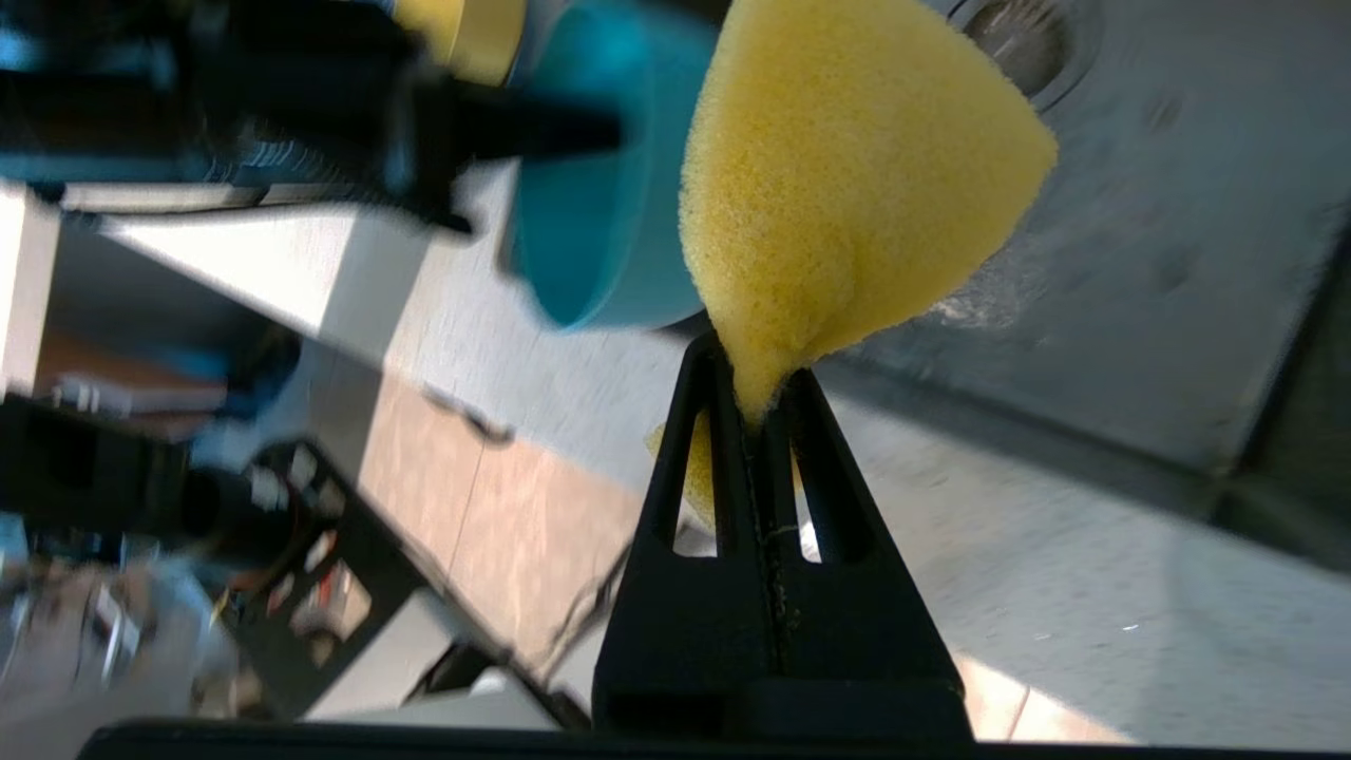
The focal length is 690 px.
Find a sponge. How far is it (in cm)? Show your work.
Pixel: (870, 151)
Endpoints: (684, 253), (982, 53)
Apparent size = √((982 − 684)² + (253 − 53)²) = 359 px
True size ≈ 5.7 cm
Distance = focal length × true size / apparent size = 690 × 5.7 / 359 = 11.0 cm
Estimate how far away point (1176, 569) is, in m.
0.304
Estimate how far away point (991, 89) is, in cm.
10.9
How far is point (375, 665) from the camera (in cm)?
52.8
